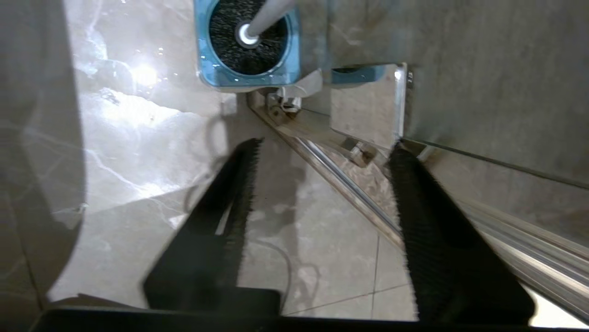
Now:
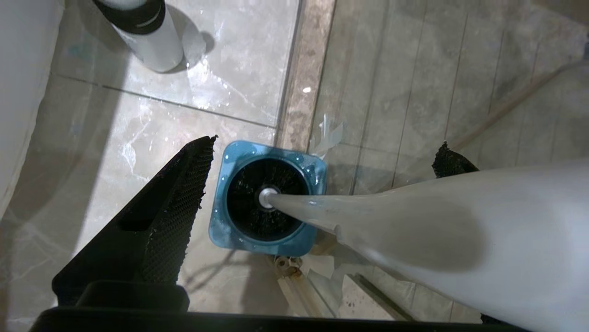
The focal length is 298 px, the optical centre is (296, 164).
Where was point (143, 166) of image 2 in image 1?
[115, 48]
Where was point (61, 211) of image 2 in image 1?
[53, 111]
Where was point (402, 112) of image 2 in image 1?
out of view
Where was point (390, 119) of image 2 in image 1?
out of view
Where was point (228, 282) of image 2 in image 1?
[233, 146]
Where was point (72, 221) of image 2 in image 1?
[68, 118]
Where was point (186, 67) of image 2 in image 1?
out of view
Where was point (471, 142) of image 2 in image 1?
out of view
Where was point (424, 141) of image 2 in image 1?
out of view
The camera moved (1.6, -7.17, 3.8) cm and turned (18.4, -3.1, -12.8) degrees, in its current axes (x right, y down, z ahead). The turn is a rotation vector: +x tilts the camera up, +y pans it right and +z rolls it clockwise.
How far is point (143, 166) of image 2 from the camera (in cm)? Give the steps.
Match in image 1: (115, 48)
Lens distortion: small
With the camera's turn undone = (115, 48) rotated by (-18.4, 3.1, 12.8) degrees = (167, 119)
Parallax in y = 119 - 166 = -47 px
Pixels from centre = 119 - 164 = -45 px
Depth = (focal length * move down - pixels from centre * move ahead) / parallax = (298 * (-7.17) - (-45) * 3.8) / (-47) = (-2136.66 - (-171)) / (-47) = -1965.66 / (-47) = 41.8 cm
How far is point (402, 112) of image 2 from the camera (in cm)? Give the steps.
Match in image 1: out of view, so can't triangulate
Estimated depth: about 48.2 cm
